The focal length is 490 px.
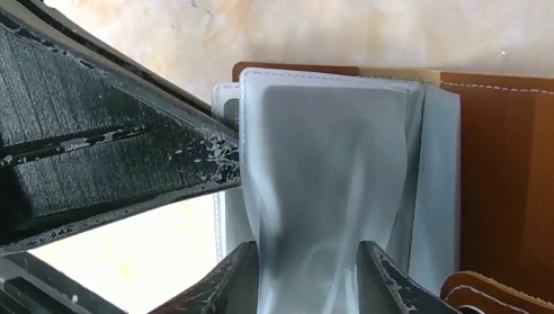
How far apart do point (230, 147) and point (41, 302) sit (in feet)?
0.984

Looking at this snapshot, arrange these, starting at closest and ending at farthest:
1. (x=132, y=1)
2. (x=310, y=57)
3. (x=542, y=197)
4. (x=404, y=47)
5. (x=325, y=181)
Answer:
(x=542, y=197), (x=325, y=181), (x=404, y=47), (x=310, y=57), (x=132, y=1)

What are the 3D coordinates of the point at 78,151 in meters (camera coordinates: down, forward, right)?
(-0.001, 0.140, -0.055)

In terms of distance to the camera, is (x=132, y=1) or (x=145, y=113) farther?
(x=132, y=1)

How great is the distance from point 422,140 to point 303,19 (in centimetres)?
7.5

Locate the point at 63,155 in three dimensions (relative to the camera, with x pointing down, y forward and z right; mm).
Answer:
(0, 140, -58)

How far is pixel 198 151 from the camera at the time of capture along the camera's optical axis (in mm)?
146

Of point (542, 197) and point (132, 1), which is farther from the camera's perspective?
point (132, 1)

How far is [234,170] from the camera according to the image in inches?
5.86

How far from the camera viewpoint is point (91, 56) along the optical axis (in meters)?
0.135

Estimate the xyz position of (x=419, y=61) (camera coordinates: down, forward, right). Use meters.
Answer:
(-0.032, 0.161, 0.048)

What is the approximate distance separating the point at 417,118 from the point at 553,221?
47 mm

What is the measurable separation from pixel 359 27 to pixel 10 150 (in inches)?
4.57

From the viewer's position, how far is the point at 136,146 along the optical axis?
0.143m

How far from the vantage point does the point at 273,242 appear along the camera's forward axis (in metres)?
0.138

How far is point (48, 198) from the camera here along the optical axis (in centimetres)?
14.2

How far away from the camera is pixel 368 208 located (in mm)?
141

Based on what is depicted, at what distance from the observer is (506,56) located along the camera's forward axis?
0.467 feet

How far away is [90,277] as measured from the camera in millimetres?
320

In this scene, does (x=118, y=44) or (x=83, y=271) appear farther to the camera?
(x=83, y=271)

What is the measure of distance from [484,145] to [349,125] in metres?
0.038

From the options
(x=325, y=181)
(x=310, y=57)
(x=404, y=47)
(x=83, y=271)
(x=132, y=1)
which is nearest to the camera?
(x=325, y=181)
